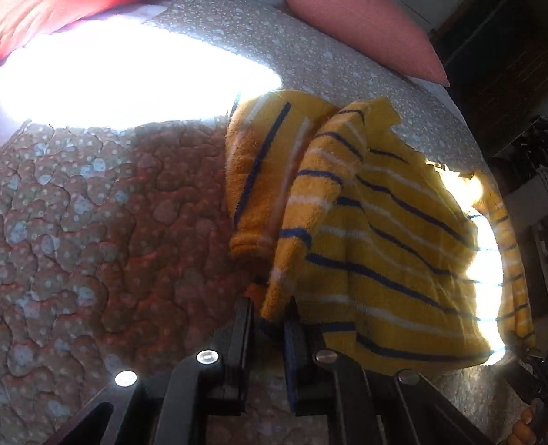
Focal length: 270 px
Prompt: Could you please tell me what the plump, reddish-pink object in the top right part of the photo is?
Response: A pillow or cushion

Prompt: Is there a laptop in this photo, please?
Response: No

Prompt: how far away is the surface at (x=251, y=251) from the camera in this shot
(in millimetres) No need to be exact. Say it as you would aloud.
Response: One hundred fifty-seven millimetres.

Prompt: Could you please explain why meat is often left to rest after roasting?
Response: Resting helps the meat hold on to more of its juices when it is cut.

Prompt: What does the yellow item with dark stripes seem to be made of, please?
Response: Soft fabric

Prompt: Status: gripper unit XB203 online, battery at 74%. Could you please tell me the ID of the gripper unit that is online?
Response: XB203

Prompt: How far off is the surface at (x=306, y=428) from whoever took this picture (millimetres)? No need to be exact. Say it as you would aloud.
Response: One hundred thirty-six millimetres.

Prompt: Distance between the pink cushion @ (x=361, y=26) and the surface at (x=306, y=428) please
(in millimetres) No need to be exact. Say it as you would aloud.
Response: Six hundred forty-seven millimetres.

